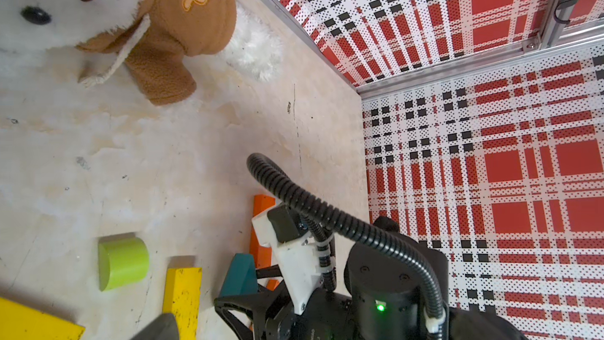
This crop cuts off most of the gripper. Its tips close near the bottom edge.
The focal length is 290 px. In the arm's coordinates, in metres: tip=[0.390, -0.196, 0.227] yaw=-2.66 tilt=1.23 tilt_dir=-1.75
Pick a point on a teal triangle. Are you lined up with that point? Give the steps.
Teal triangle: at (239, 276)
Spot straight below the gripper: (47, 308)
Error right in the picture: about 0.160 m
Error up in the picture: about 0.023 m
Picture right, in the arm's axes = (cos(yaw), sin(yaw)) = (cos(-2.66), sin(-2.66)) = (-0.886, -0.463)
Picture up, in the arm's axes = (-sin(yaw), cos(yaw)) = (0.463, -0.886)
Move = error right * picture right + error up * picture up = 0.160 * (-0.886, -0.463) + 0.023 * (0.463, -0.886) = (-0.131, -0.094) m
Goal = tip + move = (0.390, -0.196) + (-0.131, -0.094) = (0.259, -0.290) m
Length of the move = sqrt((-0.131)^2 + (-0.094)^2) = 0.161 m
Lined up (within 0.02 m)? 0.161 >= 0.02, so no
